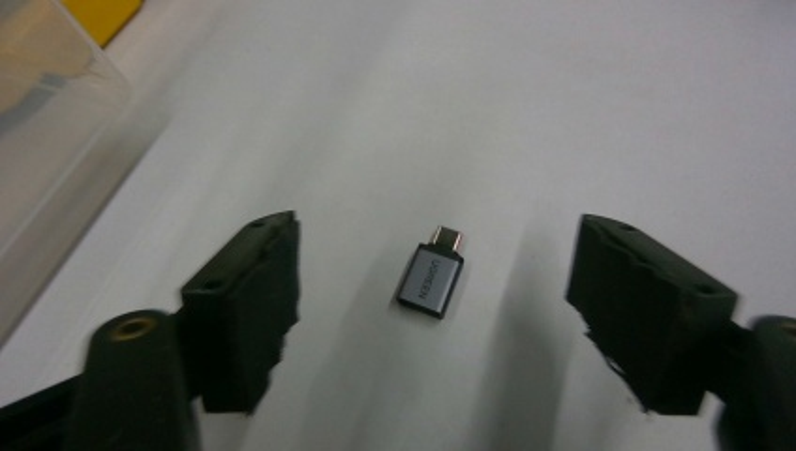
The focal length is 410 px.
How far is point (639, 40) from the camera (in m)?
0.158
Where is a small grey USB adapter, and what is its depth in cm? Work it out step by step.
Location: (434, 267)
Endpoints: (411, 261), (457, 278)
Span in the image = sqrt((457 - 411)^2 + (278 - 261)^2) = 49 px
Actual span: about 1.4 cm
Depth = focal length * actual span / span in the image = 410 * 1.4 / 49 = 11.7 cm
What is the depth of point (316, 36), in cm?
17.5
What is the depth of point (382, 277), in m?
0.126
